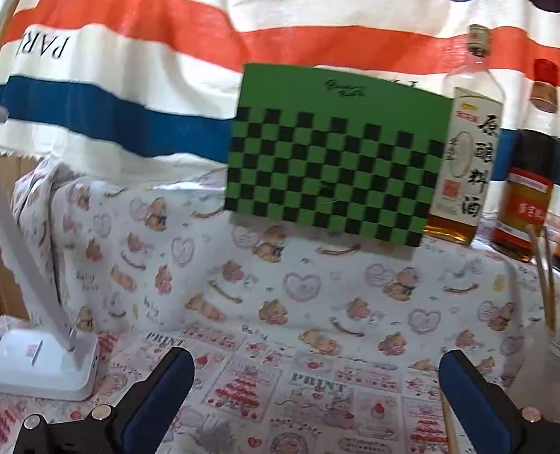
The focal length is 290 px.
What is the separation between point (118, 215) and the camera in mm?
310

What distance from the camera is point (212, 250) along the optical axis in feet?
0.939

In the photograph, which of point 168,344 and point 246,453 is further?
point 168,344

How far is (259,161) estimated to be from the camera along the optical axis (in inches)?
9.32

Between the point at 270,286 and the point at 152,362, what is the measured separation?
5.73 inches

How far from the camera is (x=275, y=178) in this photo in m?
0.238

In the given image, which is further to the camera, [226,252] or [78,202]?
[78,202]

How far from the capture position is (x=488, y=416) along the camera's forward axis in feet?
0.175

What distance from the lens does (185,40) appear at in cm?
26.2

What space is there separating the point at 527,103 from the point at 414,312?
0.288m

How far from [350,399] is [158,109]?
356 millimetres

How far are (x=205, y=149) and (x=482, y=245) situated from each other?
1.097 feet

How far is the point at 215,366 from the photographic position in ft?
0.831

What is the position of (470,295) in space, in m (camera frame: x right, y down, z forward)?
(0.192, 0.064, 0.243)

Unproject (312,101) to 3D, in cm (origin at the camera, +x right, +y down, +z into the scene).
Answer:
(2.3, -10.0, 21.4)

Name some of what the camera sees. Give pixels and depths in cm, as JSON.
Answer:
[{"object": "printed tablecloth", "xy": [316, 424], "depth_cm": 19.5}]

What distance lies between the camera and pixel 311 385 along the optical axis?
0.242 metres

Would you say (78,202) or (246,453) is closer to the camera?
(246,453)
